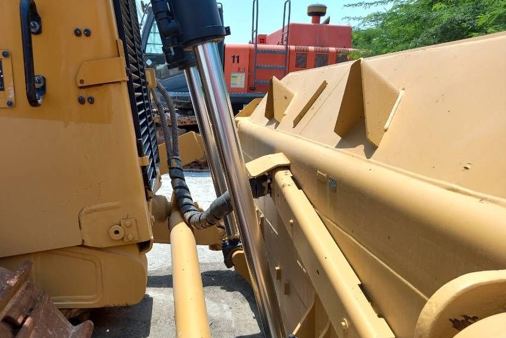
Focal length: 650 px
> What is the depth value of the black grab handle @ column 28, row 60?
180.0 centimeters.
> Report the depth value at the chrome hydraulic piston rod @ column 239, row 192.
188.0 centimeters.
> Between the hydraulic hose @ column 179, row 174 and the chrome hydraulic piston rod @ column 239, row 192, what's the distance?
105.5 centimeters.
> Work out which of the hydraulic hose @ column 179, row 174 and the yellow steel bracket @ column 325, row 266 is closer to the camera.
The yellow steel bracket.
